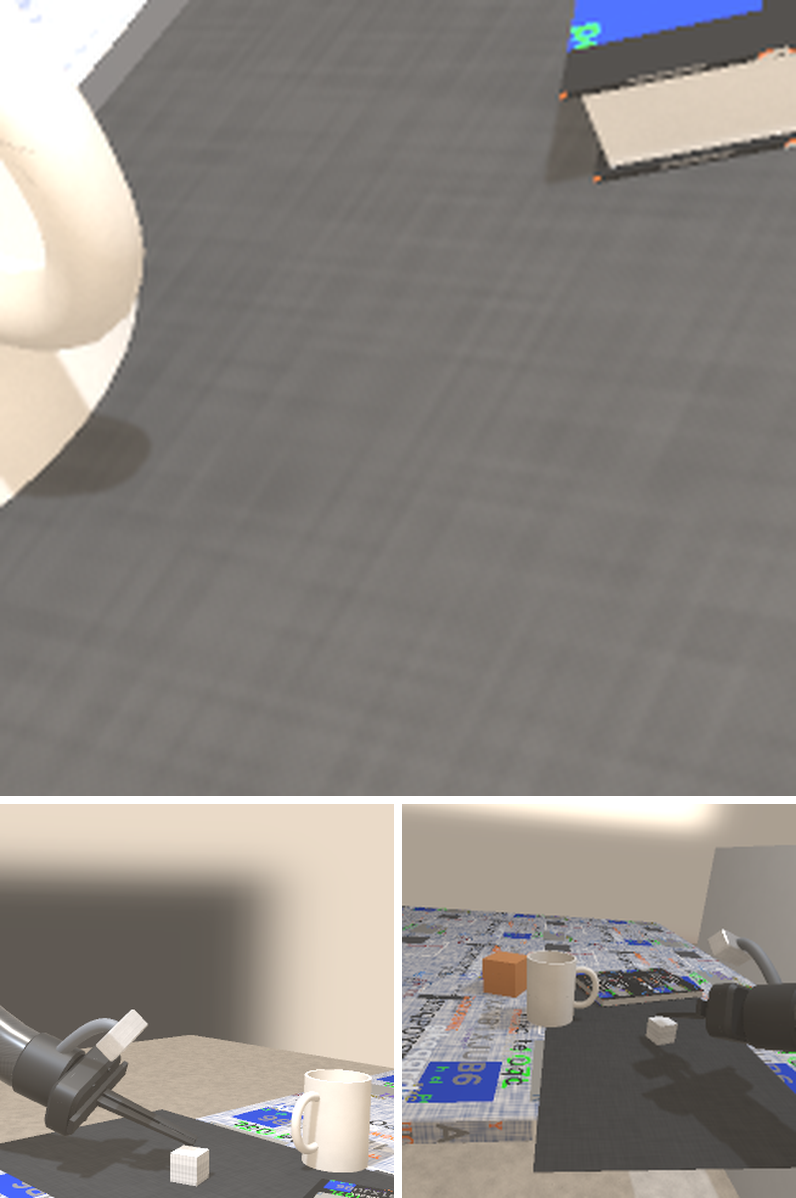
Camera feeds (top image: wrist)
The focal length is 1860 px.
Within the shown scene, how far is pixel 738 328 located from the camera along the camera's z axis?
204 mm

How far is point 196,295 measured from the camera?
0.248m

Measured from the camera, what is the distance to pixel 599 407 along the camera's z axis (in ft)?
0.668

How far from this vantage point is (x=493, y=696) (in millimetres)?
181

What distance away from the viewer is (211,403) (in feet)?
0.758
